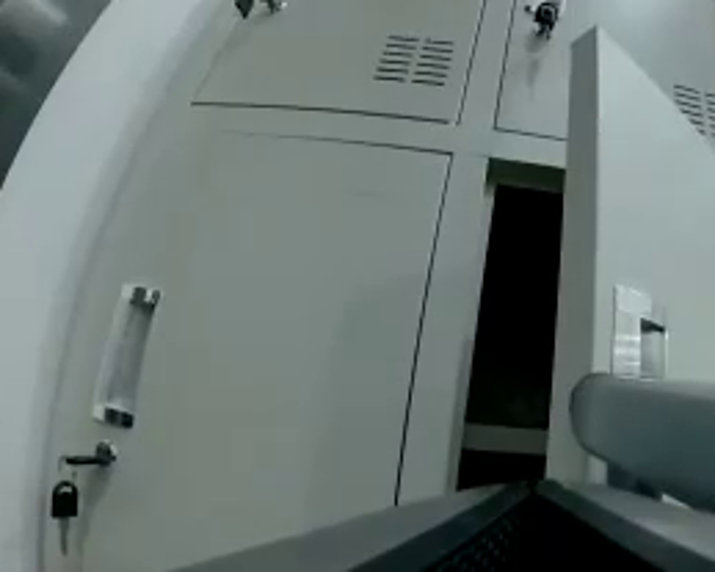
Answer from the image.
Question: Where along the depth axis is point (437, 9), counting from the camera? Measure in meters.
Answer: 0.388

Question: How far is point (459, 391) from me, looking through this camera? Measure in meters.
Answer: 0.269

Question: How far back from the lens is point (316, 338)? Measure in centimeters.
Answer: 30.3

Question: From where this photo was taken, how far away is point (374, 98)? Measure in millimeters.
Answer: 362

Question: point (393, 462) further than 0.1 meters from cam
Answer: Yes

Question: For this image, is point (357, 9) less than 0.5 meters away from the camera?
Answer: Yes

